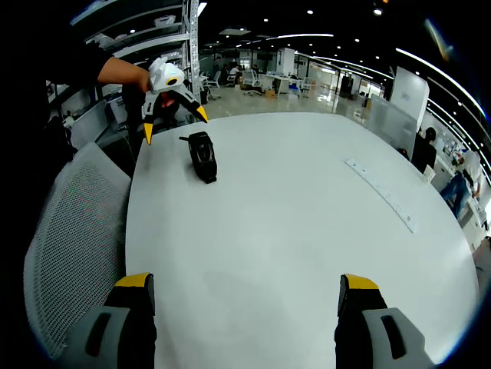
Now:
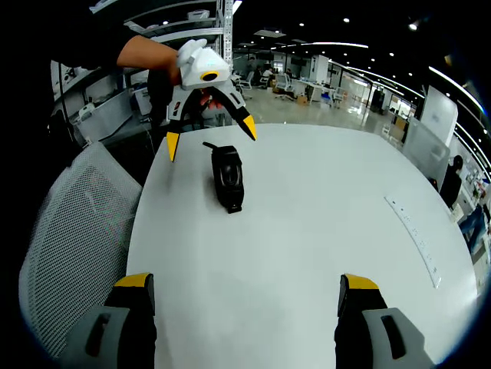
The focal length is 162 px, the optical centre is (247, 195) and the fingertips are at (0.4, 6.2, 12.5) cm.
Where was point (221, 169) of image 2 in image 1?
[197, 149]
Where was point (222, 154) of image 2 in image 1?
[196, 136]
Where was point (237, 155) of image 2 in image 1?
[208, 137]
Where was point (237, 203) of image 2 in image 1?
[212, 174]
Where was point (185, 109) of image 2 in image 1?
[155, 109]
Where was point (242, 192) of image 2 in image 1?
[215, 165]
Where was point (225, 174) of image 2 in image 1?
[200, 150]
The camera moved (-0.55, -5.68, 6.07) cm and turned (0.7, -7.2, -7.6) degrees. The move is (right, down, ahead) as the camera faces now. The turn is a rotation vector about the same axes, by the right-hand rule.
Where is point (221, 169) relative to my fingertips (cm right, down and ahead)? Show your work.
Same point in image 1: (197, 149)
Lens distortion: too large to triangulate
Depth by eye: about 25.9 cm
Right of the camera = (x - centre x) * depth / focal length = (221 - 247) * 25.9 / 162 = -4.2 cm
Down from the camera = (y - centre y) * depth / focal length = (169 - 195) * 25.9 / 162 = -4.2 cm
From the fingertips = (right, down, depth) - fingertips = (-4.2, -4.2, 25.9) - (0.4, 6.2, 12.5) = (-4.6, -10.4, 13.4) cm
Is that point where the fingertips would close? no
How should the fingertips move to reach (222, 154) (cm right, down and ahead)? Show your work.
Same point in image 1: (196, 136)
Lens distortion: too large to triangulate
Depth by eye: about 26.5 cm
Right of the camera: about -4.3 cm
Down from the camera: about -7.0 cm
From the fingertips = (right, down, depth) - fingertips = (-4.3, -7.0, 26.5) - (0.4, 6.2, 12.5) = (-4.7, -13.2, 14.0) cm
Is that point where the fingertips would close? no
